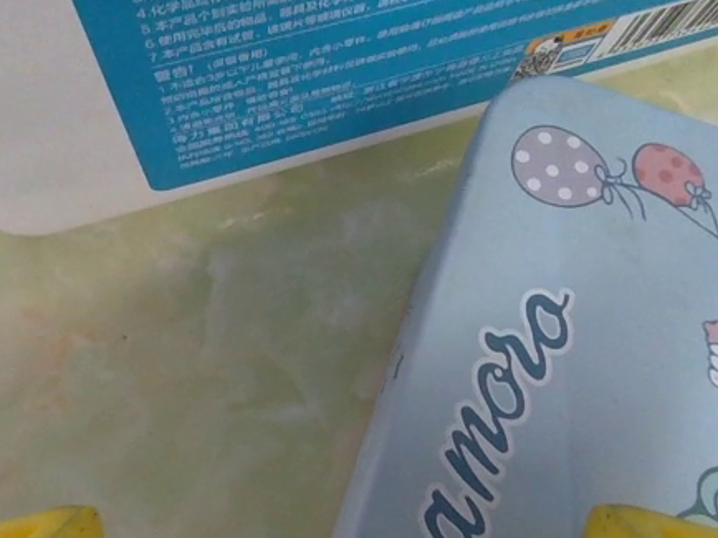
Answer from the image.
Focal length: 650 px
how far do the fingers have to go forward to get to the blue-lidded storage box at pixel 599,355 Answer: 17 mm.
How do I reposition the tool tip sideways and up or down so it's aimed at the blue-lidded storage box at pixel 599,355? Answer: 41 mm right, 14 mm up.
